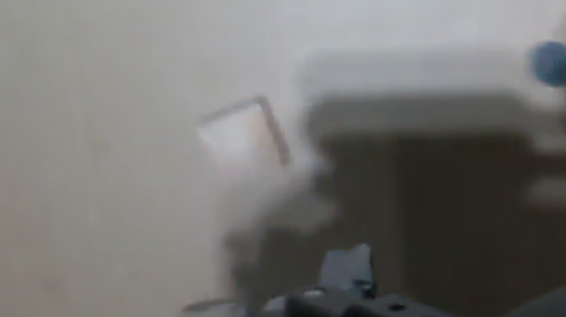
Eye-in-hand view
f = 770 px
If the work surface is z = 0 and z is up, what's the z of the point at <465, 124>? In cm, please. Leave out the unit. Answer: 0
